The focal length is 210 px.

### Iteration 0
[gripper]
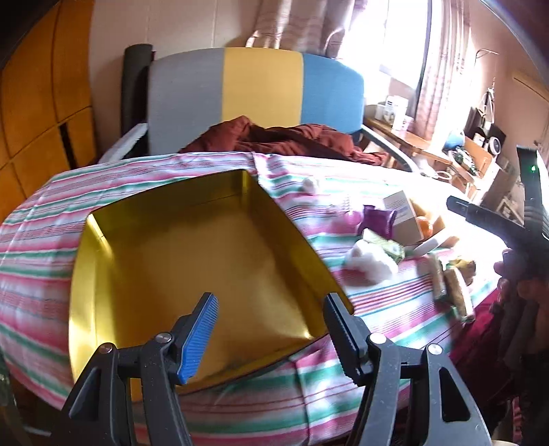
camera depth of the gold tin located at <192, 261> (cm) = 25.7

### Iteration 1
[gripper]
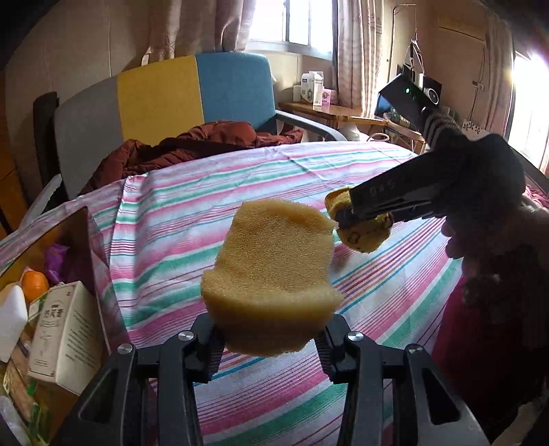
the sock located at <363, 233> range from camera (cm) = 18.7
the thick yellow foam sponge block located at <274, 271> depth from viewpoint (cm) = 8.5
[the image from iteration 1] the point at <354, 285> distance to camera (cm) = 19.3
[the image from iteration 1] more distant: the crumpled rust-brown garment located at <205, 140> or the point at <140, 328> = crumpled rust-brown garment located at <205, 140>
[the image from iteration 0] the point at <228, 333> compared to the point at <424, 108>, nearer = point at <228, 333>
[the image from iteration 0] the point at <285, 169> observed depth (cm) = 44.1
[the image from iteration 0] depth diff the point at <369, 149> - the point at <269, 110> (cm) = 45.6
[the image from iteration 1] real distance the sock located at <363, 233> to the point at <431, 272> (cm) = 12.0
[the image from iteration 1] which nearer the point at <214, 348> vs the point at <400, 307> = point at <214, 348>
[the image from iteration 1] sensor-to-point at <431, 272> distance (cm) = 20.2
